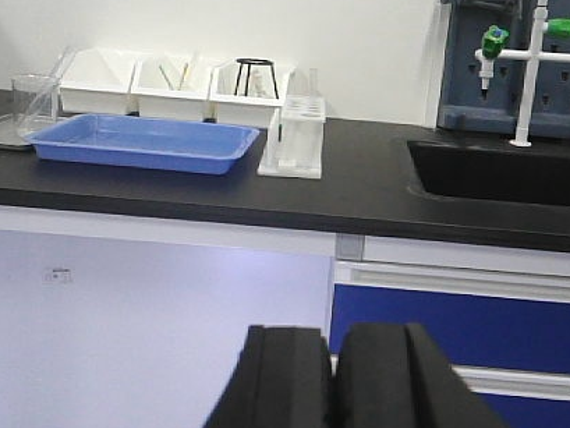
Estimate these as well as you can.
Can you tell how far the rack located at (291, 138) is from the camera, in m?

1.070 m

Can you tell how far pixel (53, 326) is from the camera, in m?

1.398 m

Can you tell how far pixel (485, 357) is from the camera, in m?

0.948 m

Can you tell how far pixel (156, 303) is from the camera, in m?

1.367 m

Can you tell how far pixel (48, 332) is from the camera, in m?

1.403 m

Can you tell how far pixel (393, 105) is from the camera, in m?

1.578 m

